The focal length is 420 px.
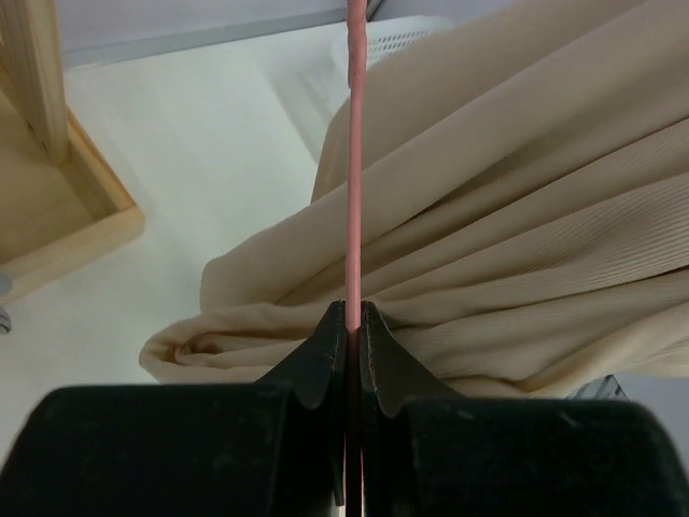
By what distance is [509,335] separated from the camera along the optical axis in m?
0.122

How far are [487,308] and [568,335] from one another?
0.91 inches

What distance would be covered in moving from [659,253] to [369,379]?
83 millimetres

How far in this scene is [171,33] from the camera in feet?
1.737

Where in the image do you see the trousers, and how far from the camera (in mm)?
(517,215), 129 mm

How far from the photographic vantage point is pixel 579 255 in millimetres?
116

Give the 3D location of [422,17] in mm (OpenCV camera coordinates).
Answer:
(104, -347, 601)

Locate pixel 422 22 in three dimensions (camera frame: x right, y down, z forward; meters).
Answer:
(0.105, -0.344, 0.606)

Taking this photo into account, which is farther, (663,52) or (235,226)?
(235,226)

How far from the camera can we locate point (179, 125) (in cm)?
48.7

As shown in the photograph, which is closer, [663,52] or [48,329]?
[663,52]

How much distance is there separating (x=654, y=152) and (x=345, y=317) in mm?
97

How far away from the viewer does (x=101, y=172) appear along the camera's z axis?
38.4cm

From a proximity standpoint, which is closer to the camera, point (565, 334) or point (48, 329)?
point (565, 334)

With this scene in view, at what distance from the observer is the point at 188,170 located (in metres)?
0.476

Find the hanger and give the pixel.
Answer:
(354, 162)

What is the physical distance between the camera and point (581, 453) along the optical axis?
30 millimetres

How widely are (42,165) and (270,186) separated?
232 millimetres

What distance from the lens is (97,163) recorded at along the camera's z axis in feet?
1.262
